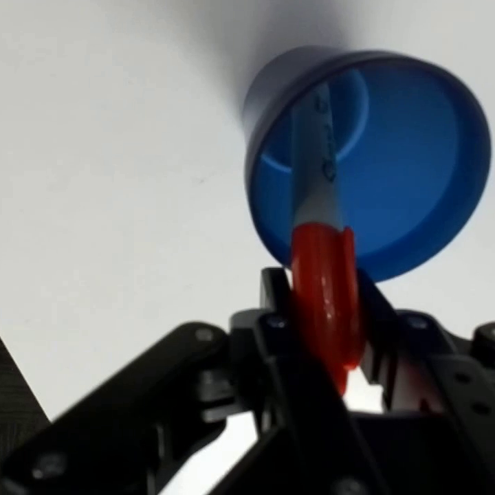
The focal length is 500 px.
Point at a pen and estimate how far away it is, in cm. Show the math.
Location: (320, 254)
Edge pixels: (290, 248), (354, 242)
Size in the image = sqrt((354 - 290)^2 + (248 - 242)^2) = 64 px
True size ≈ 1.9 cm
Distance from the camera = focal length * true size / size in the image = 500 * 1.9 / 64 = 14.8 cm
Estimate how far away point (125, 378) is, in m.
0.103
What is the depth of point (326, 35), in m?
0.220
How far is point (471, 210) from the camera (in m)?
0.170
